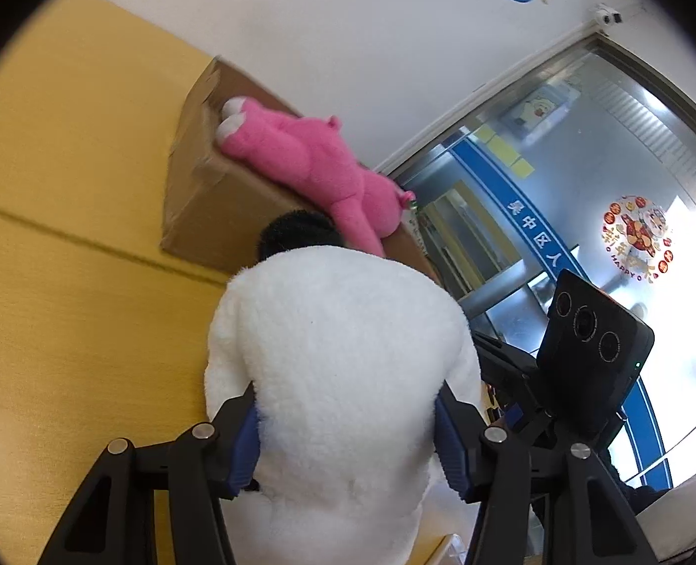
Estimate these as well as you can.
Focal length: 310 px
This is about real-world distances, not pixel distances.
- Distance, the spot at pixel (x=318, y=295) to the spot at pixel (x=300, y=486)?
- The distance is about 7.5 centimeters.
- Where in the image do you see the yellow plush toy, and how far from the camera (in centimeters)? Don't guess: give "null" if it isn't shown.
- null
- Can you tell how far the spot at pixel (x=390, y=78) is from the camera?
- Depth: 87.9 centimeters.
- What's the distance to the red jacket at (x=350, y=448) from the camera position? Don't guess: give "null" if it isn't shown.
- null
